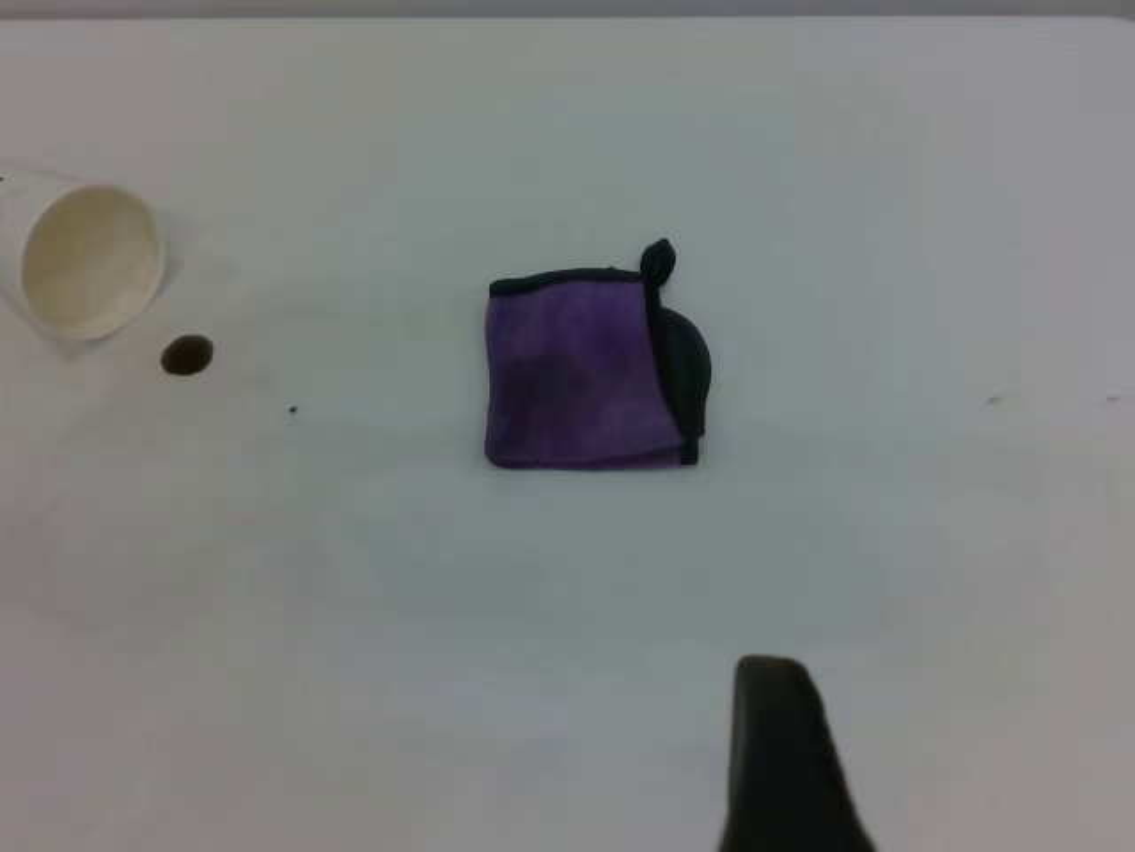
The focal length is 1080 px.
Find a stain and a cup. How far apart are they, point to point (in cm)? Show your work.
Stain: pixel (187, 355), depth ~ 60.8 cm
Cup: pixel (80, 244), depth ~ 61.4 cm
Difference in the image plane ~ 8.8 cm
Depth difference = 61.4 - 60.8 = 0.6 cm
Distance = sqrt(difference in the image plane**2 + depth difference**2) = sqrt(8.8**2 + 0.6**2) = 8.8 cm
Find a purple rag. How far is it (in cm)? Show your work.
Position in the image: (596, 371)
Opposite edges: (488, 355), (708, 355)
Apparent span = 708 - 488 = 220 px
Real span ~ 12.0 cm
Depth = focal length * real span / apparent span = 1080 * 12.0 / 220 = 58.9 cm
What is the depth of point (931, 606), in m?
0.51
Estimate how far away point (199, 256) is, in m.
0.65
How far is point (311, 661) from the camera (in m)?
0.51
